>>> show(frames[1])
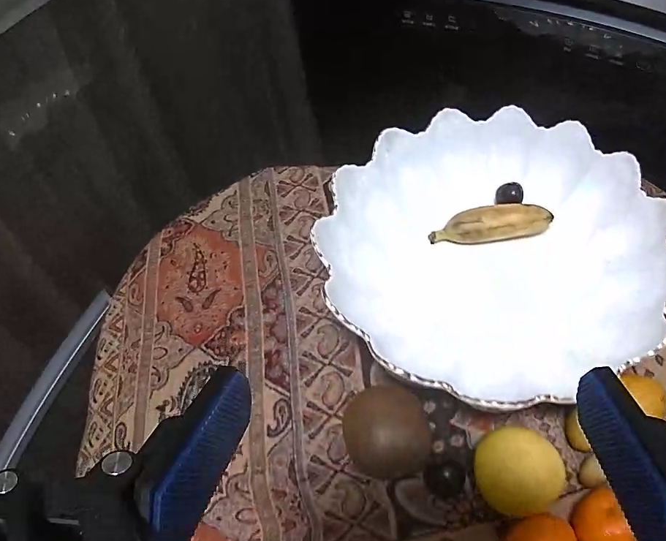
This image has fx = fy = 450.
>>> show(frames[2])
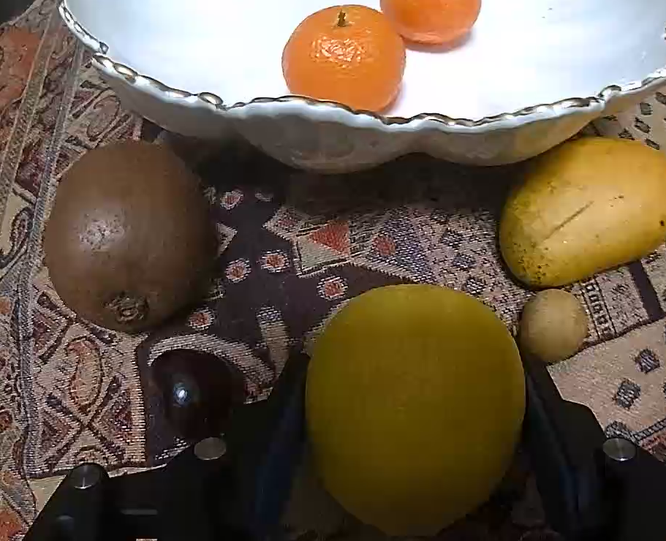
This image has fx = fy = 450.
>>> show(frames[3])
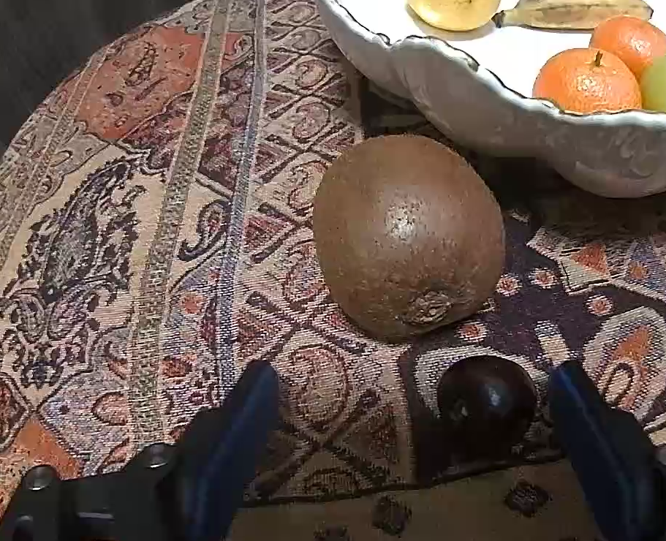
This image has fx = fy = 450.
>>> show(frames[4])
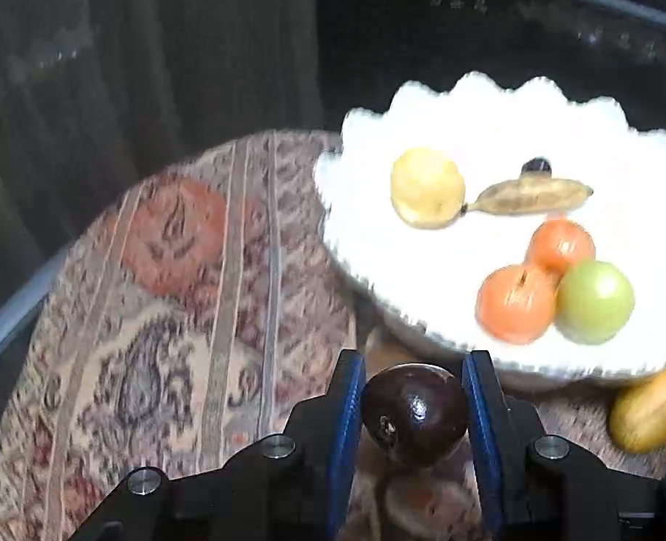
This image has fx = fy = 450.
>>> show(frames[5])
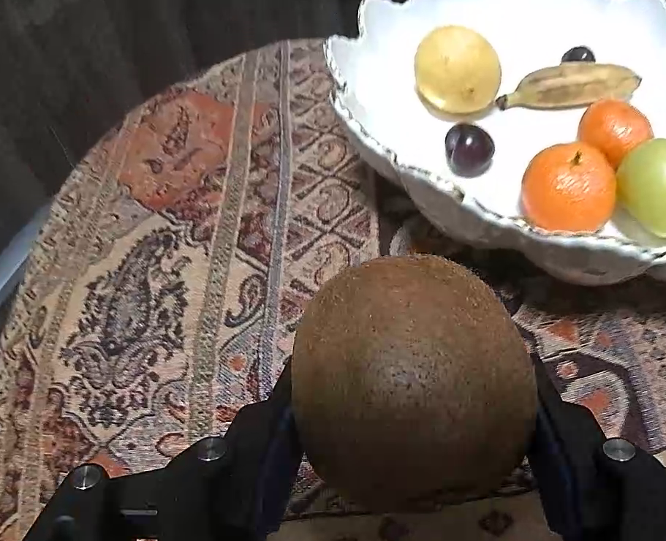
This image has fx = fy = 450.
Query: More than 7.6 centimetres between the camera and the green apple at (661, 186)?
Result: yes
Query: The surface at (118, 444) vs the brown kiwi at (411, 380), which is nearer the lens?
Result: the brown kiwi at (411, 380)
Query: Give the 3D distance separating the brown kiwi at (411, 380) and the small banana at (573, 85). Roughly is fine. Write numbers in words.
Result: twenty-five centimetres
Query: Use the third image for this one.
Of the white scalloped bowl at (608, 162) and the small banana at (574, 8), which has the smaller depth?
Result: the white scalloped bowl
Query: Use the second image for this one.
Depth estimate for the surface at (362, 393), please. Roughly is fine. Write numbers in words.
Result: nine centimetres
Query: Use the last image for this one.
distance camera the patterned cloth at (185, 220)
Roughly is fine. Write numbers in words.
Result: twenty-six centimetres
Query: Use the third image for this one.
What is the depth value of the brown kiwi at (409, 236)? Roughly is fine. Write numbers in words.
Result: eleven centimetres
